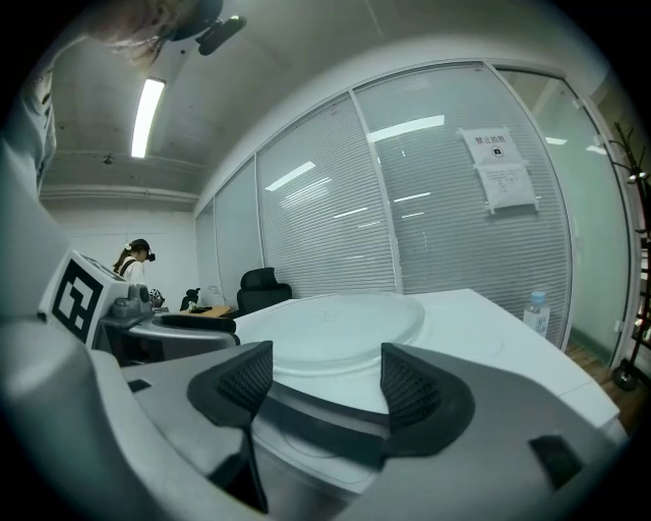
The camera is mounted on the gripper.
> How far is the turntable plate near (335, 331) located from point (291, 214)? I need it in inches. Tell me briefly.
They're about 42.5 in apart.
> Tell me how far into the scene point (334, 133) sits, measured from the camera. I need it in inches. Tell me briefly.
It's 34.4 in away.
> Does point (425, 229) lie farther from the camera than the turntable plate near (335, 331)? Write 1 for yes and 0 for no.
1
